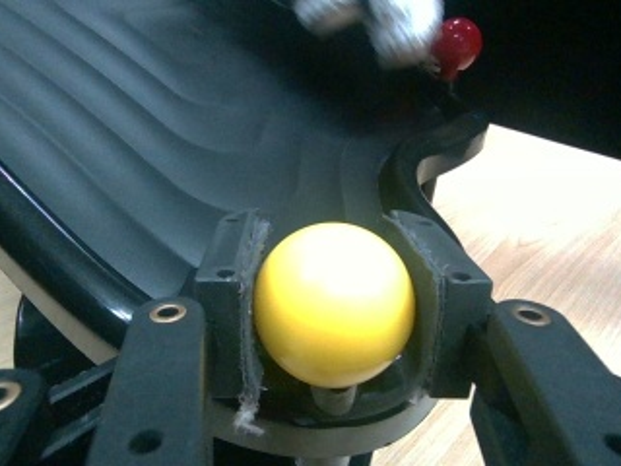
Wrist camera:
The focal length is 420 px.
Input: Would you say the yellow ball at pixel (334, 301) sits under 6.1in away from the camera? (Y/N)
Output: Y
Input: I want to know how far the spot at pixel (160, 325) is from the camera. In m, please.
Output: Roughly 0.068m
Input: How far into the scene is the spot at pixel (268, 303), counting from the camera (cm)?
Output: Roughly 8.2cm
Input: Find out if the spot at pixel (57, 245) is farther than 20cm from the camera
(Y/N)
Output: N
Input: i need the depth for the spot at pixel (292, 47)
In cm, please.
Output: Roughly 23.4cm
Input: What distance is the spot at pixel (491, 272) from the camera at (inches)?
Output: Roughly 12.3in
